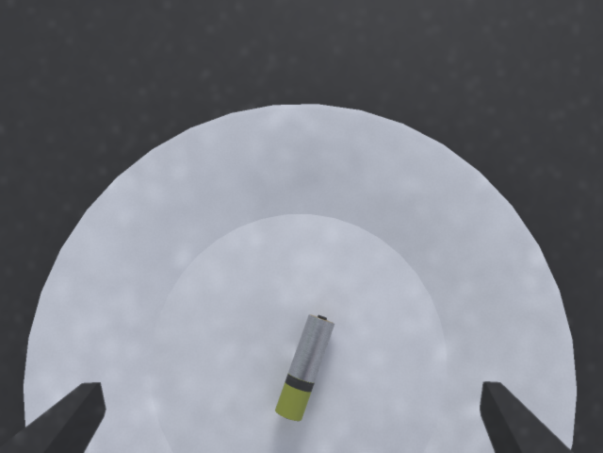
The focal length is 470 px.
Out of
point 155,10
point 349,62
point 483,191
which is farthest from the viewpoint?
point 155,10

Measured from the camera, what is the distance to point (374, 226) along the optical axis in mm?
253

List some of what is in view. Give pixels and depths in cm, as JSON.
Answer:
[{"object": "plate", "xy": [279, 249], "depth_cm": 25.8}, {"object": "battery", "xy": [304, 368], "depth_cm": 23.2}]

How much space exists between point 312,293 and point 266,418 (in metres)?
0.068

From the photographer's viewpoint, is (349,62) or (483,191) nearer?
(483,191)

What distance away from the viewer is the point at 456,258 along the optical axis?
0.240 m

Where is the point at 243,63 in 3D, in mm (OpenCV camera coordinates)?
(-34, -97, 285)

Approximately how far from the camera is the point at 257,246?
0.852 ft

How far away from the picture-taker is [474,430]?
22.6 cm

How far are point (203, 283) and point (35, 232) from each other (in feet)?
0.344

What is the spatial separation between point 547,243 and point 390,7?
0.540ft

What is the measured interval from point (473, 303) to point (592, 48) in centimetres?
16.4

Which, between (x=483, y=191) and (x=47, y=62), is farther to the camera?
(x=47, y=62)

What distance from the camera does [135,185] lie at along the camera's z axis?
258 millimetres

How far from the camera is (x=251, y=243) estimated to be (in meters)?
0.260

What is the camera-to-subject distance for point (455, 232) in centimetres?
24.0

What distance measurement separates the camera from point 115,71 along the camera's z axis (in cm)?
29.3

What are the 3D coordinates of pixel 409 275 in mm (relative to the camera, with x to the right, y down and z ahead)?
(57, 26, 248)
